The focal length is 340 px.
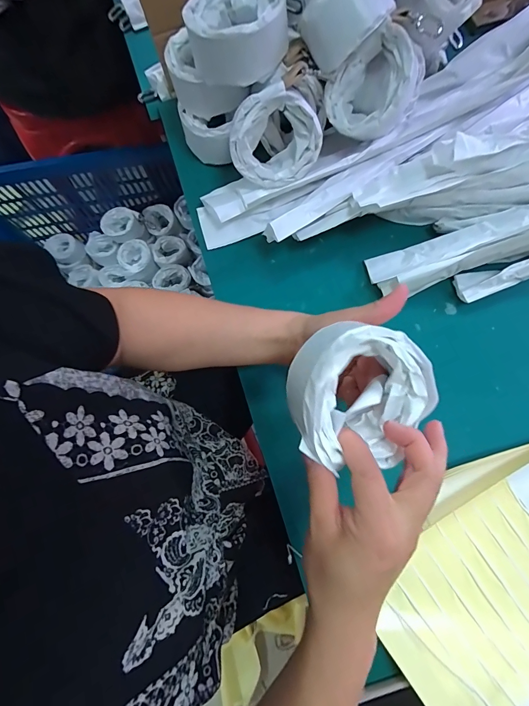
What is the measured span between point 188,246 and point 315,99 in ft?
2.22

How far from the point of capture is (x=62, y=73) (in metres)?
0.68

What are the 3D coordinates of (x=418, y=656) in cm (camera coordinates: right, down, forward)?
(15.7, 30.8, 34.9)

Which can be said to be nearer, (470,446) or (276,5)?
(276,5)

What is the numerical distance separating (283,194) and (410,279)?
0.609ft

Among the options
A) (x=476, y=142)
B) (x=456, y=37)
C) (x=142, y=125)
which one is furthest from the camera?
(x=142, y=125)

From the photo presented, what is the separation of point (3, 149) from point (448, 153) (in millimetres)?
1534

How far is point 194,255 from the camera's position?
3.296 ft

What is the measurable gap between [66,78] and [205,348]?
0.73 m

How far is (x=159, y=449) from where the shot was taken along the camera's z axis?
267 millimetres

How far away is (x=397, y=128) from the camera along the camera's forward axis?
15.98 inches

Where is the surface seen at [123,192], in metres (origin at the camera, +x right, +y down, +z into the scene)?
(-0.399, -0.460, 0.976)

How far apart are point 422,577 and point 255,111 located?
1.702 feet

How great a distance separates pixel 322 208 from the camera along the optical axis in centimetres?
38.2

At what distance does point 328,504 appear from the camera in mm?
223

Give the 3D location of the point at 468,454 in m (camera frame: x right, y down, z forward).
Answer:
(0.230, 0.113, 0.378)

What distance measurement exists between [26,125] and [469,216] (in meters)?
1.00

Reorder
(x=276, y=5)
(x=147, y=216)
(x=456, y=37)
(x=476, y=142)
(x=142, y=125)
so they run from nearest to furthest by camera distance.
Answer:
(x=276, y=5)
(x=476, y=142)
(x=456, y=37)
(x=142, y=125)
(x=147, y=216)

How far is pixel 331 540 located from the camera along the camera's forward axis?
8.45 inches

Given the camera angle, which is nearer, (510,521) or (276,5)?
(276,5)

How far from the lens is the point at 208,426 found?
1.590 feet

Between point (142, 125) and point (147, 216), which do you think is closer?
point (142, 125)

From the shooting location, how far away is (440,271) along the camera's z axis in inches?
15.06
